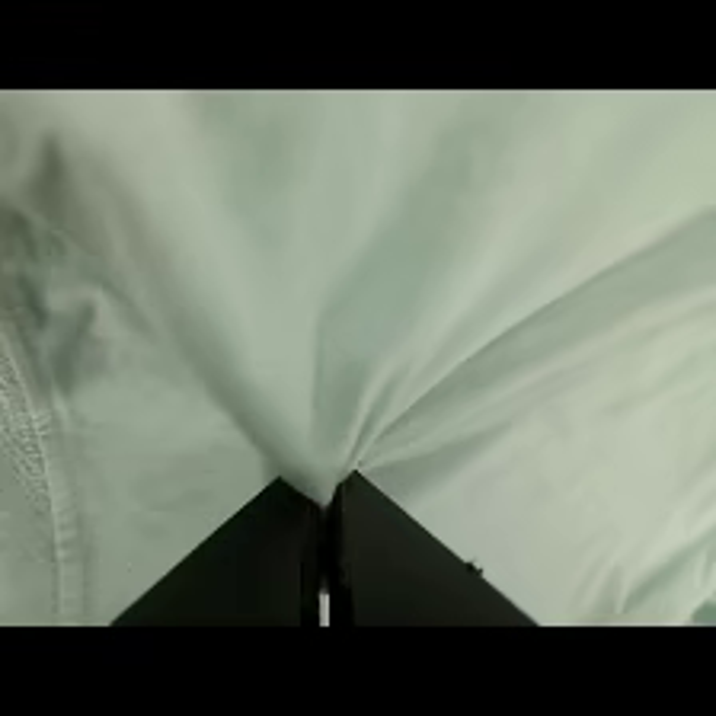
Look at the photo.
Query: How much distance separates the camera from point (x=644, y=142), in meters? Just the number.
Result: 0.268
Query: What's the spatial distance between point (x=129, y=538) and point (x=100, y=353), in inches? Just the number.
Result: 2.3
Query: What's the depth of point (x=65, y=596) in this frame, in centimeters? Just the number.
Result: 21.4
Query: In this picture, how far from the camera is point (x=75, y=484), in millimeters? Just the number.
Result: 203
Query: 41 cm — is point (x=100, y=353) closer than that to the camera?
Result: yes
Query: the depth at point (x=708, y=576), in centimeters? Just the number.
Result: 42.7
